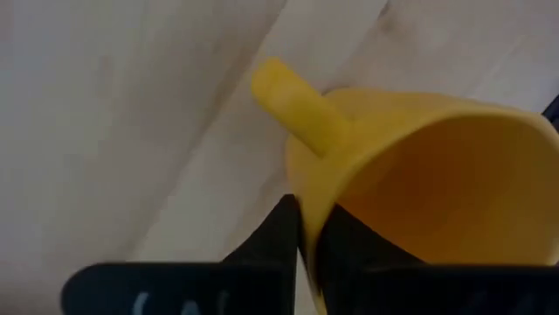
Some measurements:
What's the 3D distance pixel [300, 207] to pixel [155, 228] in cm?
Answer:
12.1
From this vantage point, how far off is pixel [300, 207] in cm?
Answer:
9.4
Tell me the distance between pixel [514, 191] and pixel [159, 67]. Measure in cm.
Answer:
17.4
